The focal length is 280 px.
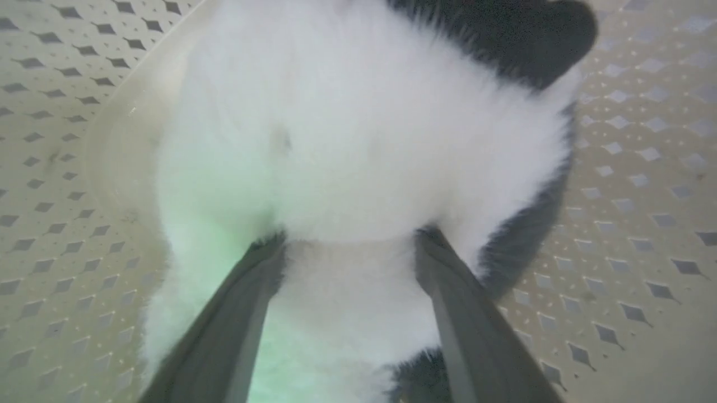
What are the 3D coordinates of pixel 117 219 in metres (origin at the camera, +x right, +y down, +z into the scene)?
(-0.141, 0.014, 0.159)

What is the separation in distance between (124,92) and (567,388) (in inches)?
10.04

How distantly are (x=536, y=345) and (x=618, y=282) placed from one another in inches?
1.61

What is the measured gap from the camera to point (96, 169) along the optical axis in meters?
0.157

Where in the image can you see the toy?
(359, 140)

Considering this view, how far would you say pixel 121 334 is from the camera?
0.424ft

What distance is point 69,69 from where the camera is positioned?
12.3 cm

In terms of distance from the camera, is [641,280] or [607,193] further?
[607,193]

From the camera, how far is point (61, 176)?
0.450 feet

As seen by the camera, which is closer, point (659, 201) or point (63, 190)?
point (659, 201)

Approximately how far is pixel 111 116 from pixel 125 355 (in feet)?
0.433

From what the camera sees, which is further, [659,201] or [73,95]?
[73,95]

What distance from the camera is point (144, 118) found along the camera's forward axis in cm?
16.8

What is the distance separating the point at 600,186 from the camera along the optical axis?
0.425 feet

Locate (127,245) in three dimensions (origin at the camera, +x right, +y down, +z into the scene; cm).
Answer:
(-13.2, 2.9, 15.6)

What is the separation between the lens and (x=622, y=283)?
0.104 m

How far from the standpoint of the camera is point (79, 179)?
0.481ft

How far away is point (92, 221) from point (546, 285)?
235 mm
